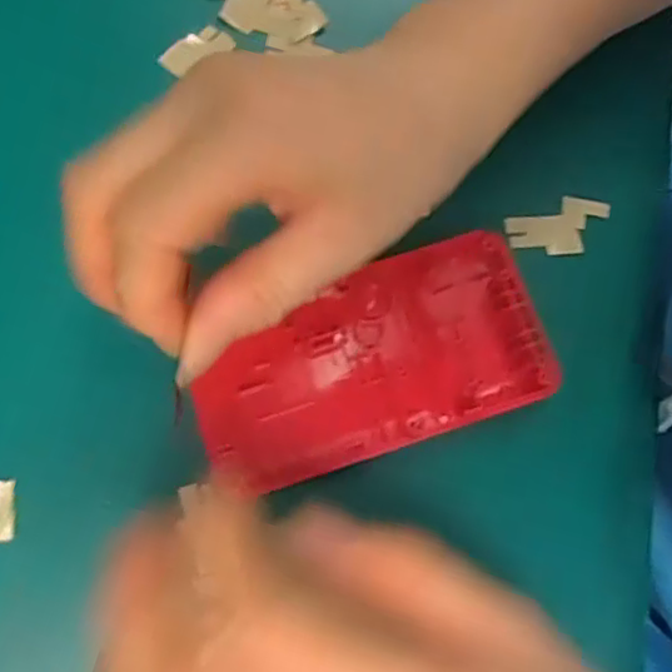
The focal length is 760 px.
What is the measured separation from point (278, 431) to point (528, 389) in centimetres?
8.7

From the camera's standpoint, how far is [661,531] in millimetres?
328

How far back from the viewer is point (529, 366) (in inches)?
10.82

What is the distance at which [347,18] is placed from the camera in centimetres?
30.1

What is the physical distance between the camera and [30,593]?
287 mm

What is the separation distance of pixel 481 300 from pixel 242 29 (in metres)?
0.145

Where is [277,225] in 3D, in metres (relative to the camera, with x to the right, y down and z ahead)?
(-0.016, -0.030, 0.198)

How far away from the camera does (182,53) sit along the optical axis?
288 mm

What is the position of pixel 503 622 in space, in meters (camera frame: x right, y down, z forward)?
(0.037, 0.063, 0.188)

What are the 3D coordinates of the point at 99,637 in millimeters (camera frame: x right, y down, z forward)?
(-54, 67, 179)

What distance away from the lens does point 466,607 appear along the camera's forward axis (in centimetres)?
18.7

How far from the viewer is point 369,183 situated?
0.187 metres

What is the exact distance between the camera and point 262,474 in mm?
259

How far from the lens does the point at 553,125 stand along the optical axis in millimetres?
290
